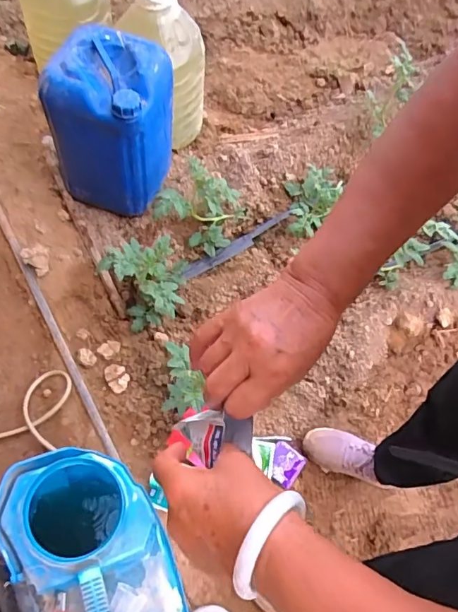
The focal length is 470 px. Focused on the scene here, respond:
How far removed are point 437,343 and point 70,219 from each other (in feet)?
3.51

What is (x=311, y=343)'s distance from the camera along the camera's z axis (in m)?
0.38

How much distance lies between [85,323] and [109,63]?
0.62m

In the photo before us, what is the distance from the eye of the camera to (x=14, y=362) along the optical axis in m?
1.13

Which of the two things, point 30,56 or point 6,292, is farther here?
point 30,56

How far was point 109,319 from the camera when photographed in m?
1.19

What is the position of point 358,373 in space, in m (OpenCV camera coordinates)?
(0.330, 0.173, 1.214)

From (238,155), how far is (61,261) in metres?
0.65

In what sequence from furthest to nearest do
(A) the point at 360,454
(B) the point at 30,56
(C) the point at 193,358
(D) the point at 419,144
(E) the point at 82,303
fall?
(B) the point at 30,56 → (E) the point at 82,303 → (A) the point at 360,454 → (C) the point at 193,358 → (D) the point at 419,144

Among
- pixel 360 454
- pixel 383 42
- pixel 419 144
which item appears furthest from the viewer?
pixel 383 42

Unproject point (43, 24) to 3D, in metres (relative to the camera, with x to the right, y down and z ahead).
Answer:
(-0.549, -0.831, 1.383)

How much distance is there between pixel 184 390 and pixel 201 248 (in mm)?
493

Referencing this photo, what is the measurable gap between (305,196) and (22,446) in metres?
1.04

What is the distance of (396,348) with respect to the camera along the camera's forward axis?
4.146 ft

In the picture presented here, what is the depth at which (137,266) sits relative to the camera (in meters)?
1.11

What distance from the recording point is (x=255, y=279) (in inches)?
51.46

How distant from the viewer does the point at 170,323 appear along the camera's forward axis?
3.936ft

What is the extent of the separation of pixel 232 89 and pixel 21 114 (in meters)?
0.78

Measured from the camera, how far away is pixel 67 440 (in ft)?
3.42

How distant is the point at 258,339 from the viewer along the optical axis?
373 mm

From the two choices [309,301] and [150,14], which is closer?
[309,301]

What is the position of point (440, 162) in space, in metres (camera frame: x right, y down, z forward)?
(0.158, -0.107, 0.361)

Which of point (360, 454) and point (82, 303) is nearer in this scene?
point (360, 454)
